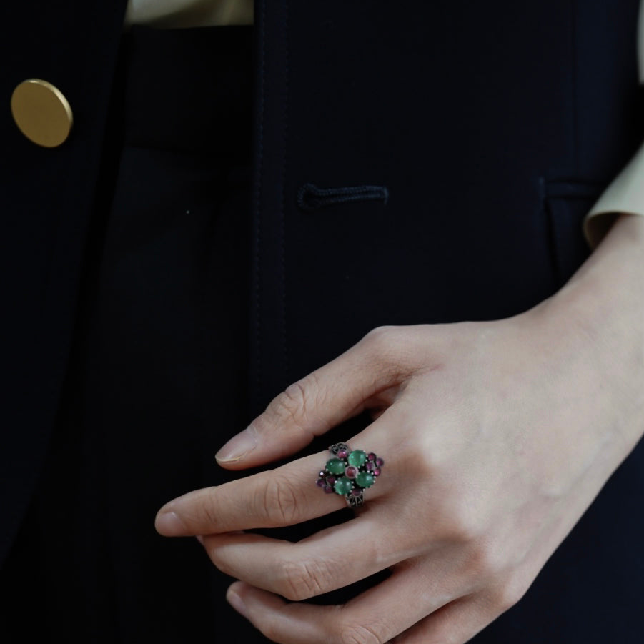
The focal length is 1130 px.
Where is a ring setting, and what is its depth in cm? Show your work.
Location: (349, 473)
Edge pixels: (317, 485), (382, 459)
Apparent size = √((382 − 317)² + (485 − 459)²) = 70 px
Actual size ≈ 2.1 cm
Distance from the camera = focal length × actual size ÷ apparent size = 1130 × 2.1 ÷ 70 = 33.9 cm
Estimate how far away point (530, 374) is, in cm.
36.1
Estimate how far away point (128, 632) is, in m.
0.410
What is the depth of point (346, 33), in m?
0.368
